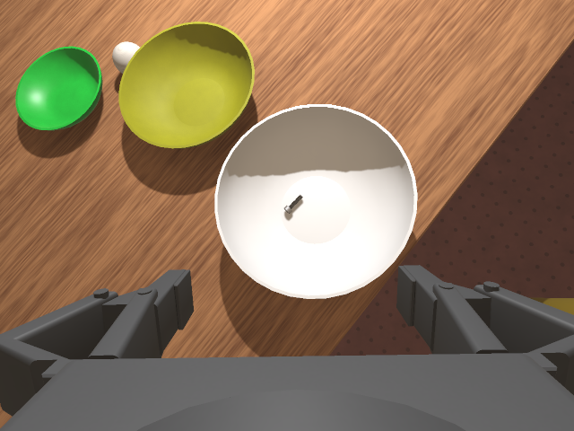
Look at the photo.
Prompt: Depth reading at the bowl at (334, 207)? Roughly is fine.
Response: 37 centimeters

Prompt: the ball at (124, 55) further than 70 centimeters from cam
Write 1 for yes and 0 for no.
Response: 0

Prompt: Tell me how far into the scene the bolt at (292, 205) sits, measured from the camera. Roughly is fine.
Response: 37 centimeters

Prompt: Where along the depth axis is the surface at (73, 22), counting from the camera? Roughly is fine.
Response: 50 centimeters

Prompt: Can you tell me whether the surface at (225, 192) or the surface at (566, 198) is closer to the camera?
Response: The surface at (225, 192)

Prompt: Distance of the surface at (186, 233) from the lens? Roughly is fine.
Response: 40 centimeters

